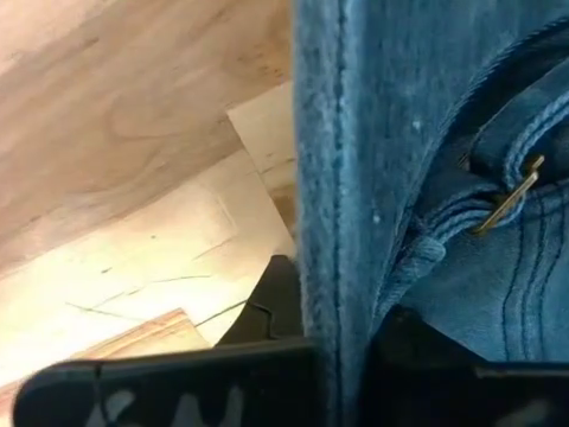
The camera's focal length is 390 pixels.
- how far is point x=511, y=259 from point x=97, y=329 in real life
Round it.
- 13 centimetres
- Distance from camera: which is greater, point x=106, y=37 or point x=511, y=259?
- point x=511, y=259
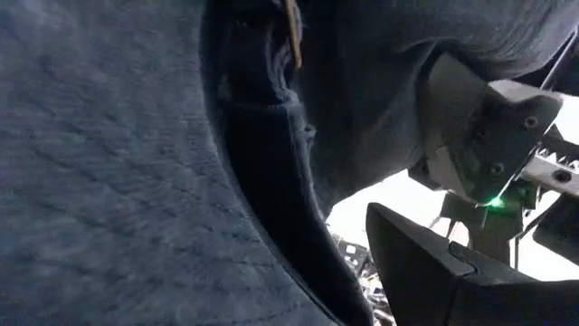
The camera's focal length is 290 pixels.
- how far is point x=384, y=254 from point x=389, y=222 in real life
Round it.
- 1 centimetre
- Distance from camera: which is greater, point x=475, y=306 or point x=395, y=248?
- point x=395, y=248
